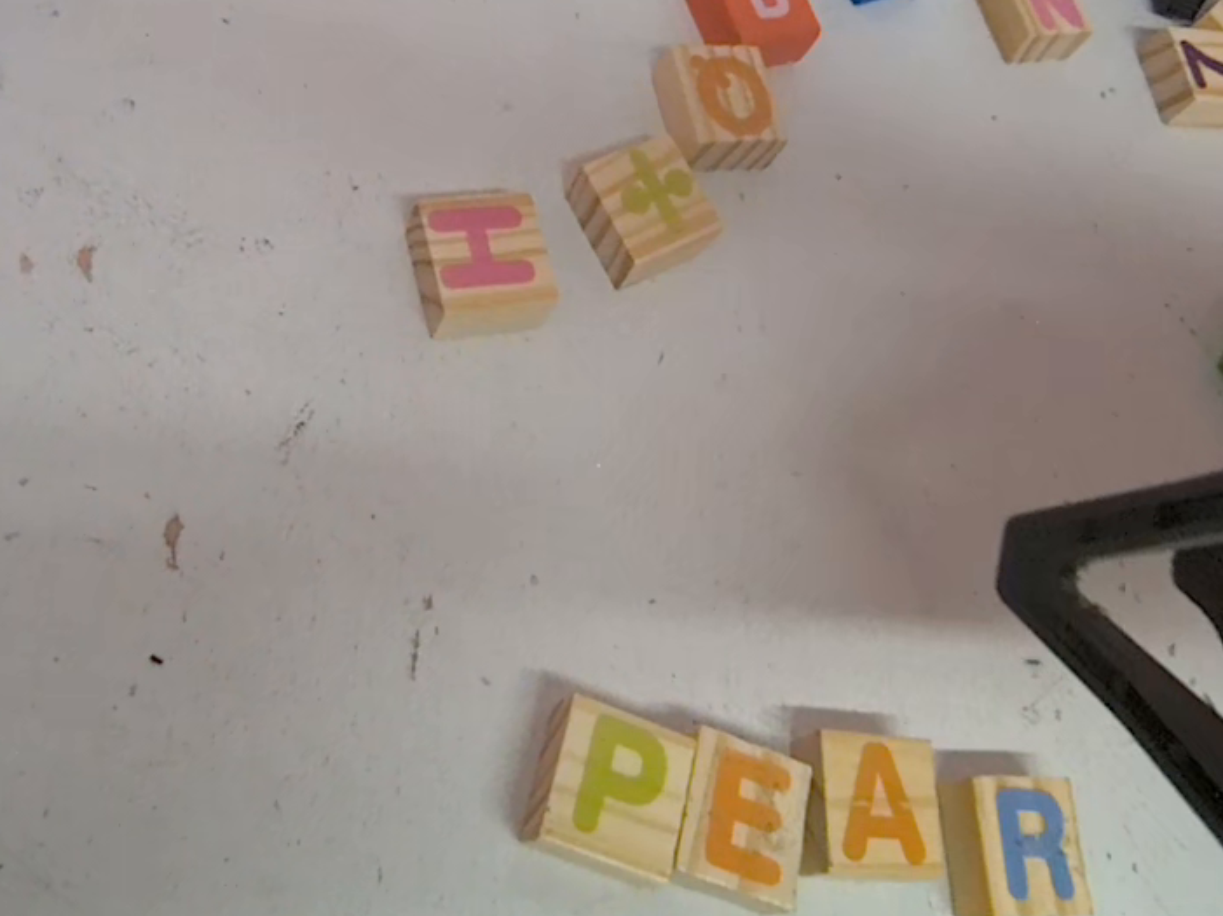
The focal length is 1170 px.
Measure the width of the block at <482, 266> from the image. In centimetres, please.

3.3 cm

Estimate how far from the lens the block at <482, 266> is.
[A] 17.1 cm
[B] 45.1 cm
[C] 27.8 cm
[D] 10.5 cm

C

